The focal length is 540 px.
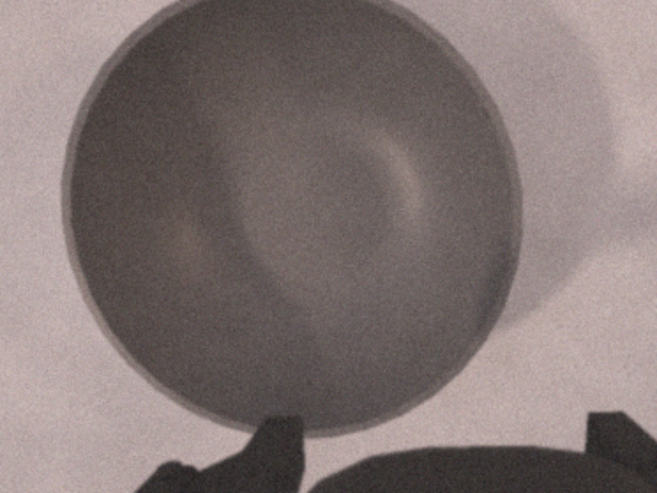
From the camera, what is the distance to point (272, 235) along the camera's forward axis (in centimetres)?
21.5

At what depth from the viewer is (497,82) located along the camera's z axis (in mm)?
198

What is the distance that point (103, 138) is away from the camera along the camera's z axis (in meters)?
0.182

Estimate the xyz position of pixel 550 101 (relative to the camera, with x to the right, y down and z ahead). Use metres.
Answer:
(0.084, -0.054, 0.196)

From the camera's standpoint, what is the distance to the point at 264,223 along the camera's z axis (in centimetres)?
21.5

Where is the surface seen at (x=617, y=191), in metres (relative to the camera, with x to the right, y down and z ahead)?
(0.112, -0.021, 0.197)

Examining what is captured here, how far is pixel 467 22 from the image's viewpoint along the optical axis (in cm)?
19.7

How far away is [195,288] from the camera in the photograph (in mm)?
210

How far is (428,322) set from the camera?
191 mm

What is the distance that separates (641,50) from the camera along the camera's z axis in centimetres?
18.9
